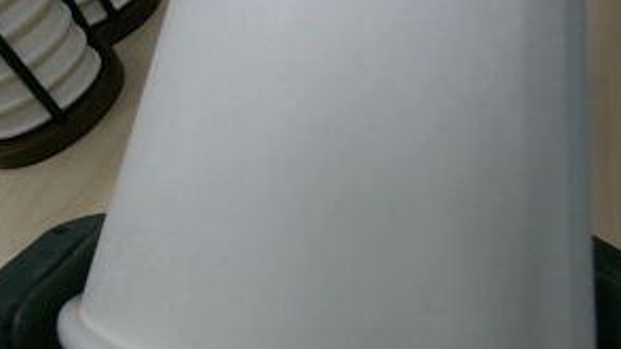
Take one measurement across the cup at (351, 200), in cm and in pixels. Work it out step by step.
Physical span ≈ 7.1 cm
Edge pixels: (113, 200), (590, 200)
Span in the image = 590 - 113 = 477 px
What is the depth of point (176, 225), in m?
0.063
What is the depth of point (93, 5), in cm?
30.3
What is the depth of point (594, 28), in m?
0.196
